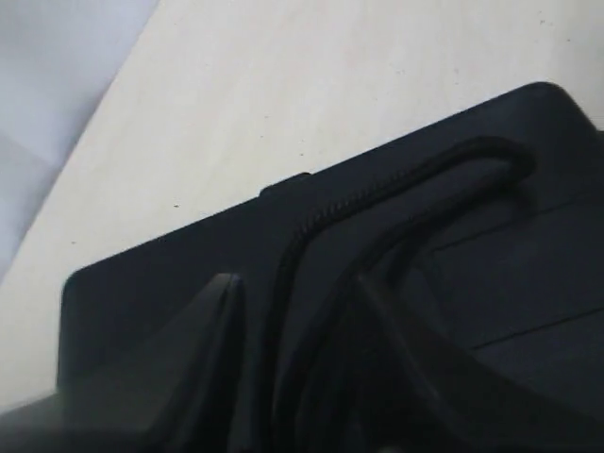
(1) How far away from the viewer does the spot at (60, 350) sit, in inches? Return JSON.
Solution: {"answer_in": 9.2}
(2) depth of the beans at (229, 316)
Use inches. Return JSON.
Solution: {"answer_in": null}
